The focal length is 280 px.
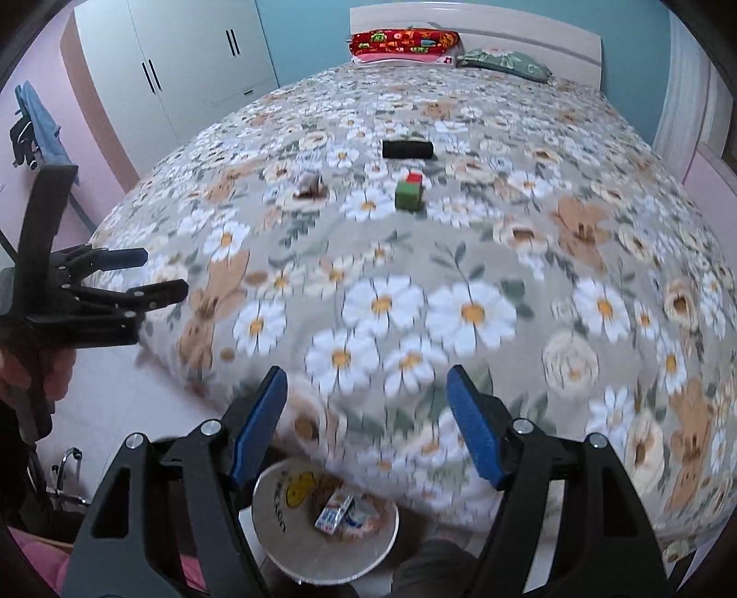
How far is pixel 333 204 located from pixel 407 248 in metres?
0.139

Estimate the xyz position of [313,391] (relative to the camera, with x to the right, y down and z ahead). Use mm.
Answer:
(-45, 76, 230)

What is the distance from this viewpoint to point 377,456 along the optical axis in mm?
214

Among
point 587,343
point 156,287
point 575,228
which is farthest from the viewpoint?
point 575,228

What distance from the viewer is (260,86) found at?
186.0cm

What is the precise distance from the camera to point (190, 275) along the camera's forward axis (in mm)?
336

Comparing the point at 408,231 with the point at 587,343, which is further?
the point at 408,231

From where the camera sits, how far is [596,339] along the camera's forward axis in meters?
0.201

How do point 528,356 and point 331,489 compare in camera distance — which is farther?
point 331,489

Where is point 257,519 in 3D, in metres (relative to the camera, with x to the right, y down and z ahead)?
(-0.189, 0.377, 0.358)

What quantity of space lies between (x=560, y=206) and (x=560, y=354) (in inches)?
9.98

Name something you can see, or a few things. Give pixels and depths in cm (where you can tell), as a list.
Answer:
- black roll (408, 148): 41.6 cm
- white bin (276, 528): 38.8 cm
- green block (409, 194): 34.2 cm
- red pillow (403, 43)
- crumpled wrapper (309, 183): 38.4 cm
- green pillow (504, 62)

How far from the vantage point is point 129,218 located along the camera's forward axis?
0.536 meters

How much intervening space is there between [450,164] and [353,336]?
0.344 meters

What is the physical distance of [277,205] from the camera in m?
0.392

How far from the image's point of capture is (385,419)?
212mm

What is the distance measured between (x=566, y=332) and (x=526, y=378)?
66mm

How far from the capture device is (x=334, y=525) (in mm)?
501
